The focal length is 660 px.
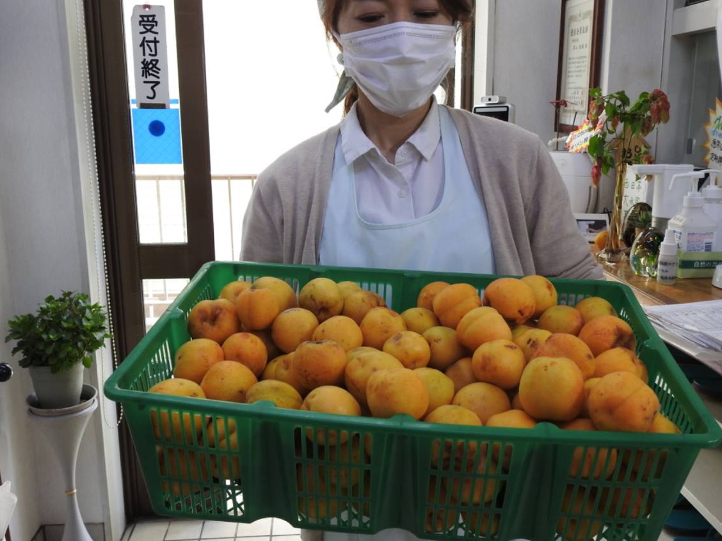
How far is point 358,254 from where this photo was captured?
1272mm

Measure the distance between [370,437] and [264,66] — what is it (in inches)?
195

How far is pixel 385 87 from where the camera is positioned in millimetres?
1316

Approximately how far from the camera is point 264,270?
1.12 m

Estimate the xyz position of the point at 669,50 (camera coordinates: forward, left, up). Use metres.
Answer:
(2.34, -1.11, 0.80)

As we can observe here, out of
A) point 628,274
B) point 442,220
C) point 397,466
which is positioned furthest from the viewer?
point 628,274

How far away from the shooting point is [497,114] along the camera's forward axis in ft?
8.27

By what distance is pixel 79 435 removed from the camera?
2312 mm

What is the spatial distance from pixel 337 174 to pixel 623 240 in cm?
132

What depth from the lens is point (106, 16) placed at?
2467 mm

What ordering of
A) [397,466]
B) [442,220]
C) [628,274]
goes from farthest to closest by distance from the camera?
1. [628,274]
2. [442,220]
3. [397,466]

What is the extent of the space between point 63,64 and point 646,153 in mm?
2054

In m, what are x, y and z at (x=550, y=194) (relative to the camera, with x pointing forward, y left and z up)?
(1.25, -0.36, 0.15)

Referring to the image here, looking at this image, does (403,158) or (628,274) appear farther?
(628,274)

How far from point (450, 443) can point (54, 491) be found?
2.41m

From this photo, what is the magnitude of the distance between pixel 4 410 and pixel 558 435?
7.35 feet

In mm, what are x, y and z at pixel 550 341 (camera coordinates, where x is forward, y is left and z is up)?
(788, -228, -85)

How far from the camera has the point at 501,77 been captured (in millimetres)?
2813

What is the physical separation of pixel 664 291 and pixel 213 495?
4.55 feet

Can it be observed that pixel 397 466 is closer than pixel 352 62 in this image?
Yes

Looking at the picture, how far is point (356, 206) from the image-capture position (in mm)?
1285

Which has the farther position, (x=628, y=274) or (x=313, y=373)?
(x=628, y=274)

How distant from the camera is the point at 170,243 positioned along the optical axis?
271 centimetres
